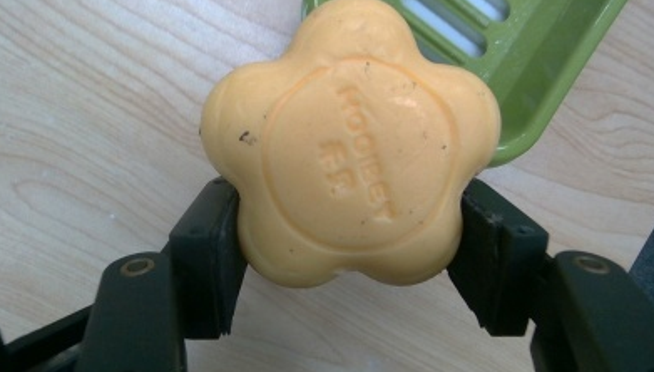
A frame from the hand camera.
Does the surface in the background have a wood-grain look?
Yes, it does.
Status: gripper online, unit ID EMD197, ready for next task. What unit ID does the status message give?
The unit ID is EMD197.
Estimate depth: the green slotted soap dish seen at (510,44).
That's 15.5 cm.
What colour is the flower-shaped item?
The flower-shaped item is light orange.
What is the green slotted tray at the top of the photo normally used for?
It is normally used to hold a bar of soap and let water drain off it.
